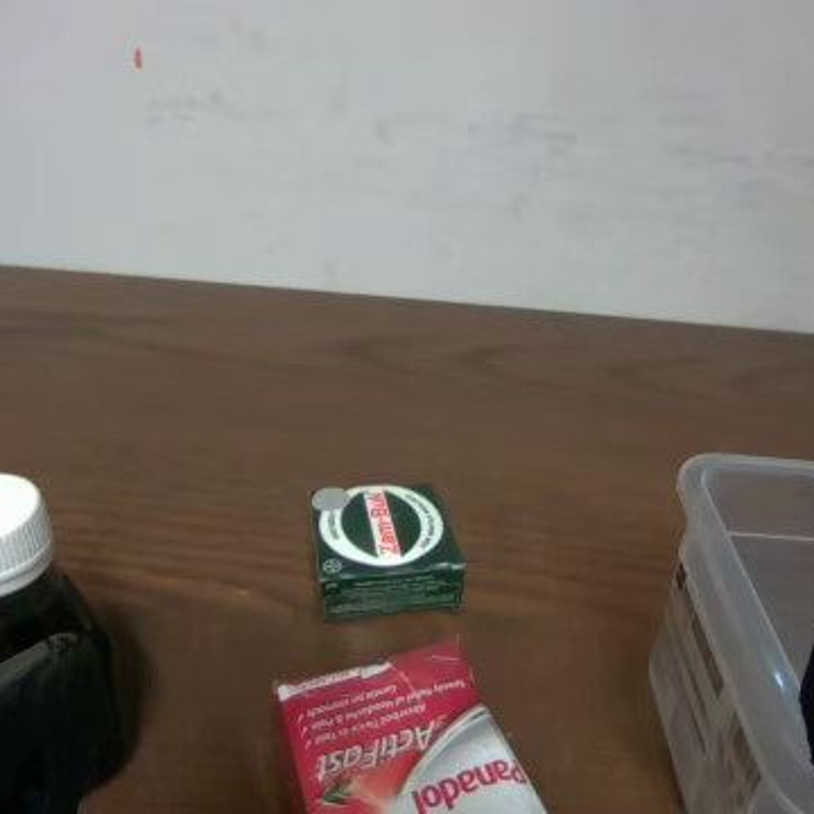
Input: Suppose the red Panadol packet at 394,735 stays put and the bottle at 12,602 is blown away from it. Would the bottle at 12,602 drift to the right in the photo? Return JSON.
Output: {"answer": "no"}
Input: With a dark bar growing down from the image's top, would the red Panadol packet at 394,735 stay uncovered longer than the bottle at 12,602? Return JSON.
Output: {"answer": "yes"}
